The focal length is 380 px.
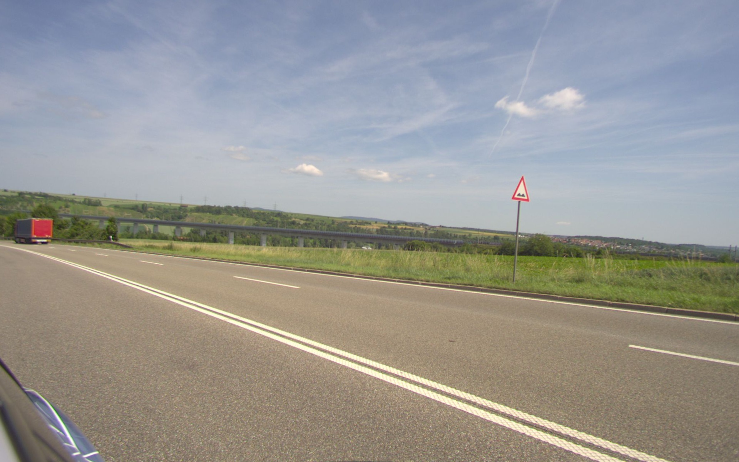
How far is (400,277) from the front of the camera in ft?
42.8

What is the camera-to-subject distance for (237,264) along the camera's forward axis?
2050cm

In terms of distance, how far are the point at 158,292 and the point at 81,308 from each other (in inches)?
88.7

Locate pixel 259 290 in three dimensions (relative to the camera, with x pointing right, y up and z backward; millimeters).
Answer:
(-2856, -1629, -10557)

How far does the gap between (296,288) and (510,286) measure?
19.4 ft

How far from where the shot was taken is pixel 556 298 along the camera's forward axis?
9.03 metres

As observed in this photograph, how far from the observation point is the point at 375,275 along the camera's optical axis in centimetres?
1365

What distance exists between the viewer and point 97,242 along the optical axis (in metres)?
46.6

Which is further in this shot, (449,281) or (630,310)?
(449,281)

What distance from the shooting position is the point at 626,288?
31.4 ft

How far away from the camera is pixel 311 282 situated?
1241cm

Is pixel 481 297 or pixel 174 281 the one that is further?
pixel 174 281

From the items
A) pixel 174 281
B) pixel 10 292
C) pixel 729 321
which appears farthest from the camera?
pixel 174 281

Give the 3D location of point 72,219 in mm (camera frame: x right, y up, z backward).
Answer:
(-52198, 1782, -68940)

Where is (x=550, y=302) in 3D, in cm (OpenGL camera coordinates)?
(429, -163, -881)

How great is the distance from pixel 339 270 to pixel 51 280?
10008 mm

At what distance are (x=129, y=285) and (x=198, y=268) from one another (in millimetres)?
6878

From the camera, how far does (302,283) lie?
12485 mm

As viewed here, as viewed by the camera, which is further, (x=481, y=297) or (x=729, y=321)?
(x=481, y=297)

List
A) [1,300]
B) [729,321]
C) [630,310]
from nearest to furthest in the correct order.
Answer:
1. [729,321]
2. [630,310]
3. [1,300]

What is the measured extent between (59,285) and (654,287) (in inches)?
650

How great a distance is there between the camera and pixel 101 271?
16.5 m

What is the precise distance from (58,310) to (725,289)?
14.5 meters
